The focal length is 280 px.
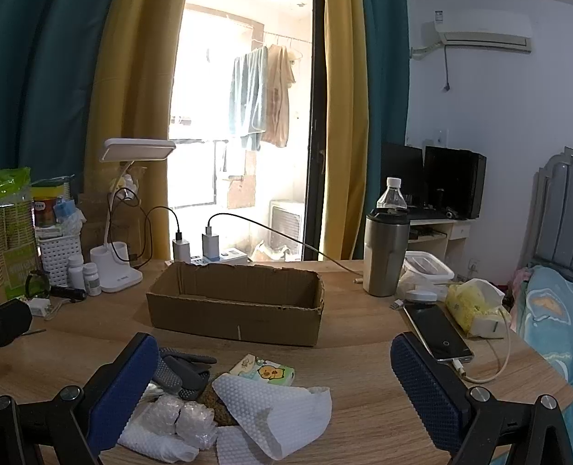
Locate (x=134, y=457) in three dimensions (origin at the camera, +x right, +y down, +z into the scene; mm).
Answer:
(-143, 213, 177)

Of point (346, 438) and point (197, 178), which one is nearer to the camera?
point (346, 438)

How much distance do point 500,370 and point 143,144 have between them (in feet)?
2.186

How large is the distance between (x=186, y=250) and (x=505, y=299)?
2.088 meters

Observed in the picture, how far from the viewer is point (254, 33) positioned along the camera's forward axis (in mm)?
1711

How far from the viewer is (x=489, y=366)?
12.02 inches

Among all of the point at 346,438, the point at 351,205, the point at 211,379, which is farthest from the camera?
the point at 351,205

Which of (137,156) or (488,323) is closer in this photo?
(488,323)

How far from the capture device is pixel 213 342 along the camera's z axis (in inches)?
15.08

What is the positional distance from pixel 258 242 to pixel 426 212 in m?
1.356

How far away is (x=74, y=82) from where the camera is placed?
551 millimetres

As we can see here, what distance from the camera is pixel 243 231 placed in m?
2.260

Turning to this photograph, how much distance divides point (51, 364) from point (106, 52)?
0.746 meters

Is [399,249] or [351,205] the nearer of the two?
[399,249]

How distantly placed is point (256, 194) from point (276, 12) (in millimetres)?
1452

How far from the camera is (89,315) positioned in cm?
39.6

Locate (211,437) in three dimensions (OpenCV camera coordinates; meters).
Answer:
(-0.069, 0.190, 0.207)

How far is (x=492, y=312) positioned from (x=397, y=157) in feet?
4.881

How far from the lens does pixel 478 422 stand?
4.9 centimetres

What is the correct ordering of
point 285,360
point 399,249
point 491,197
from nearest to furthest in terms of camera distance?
point 285,360 → point 399,249 → point 491,197

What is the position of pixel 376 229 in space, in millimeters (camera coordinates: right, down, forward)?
(166, -6, 505)

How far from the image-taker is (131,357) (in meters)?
0.080

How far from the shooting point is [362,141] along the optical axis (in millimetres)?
1179
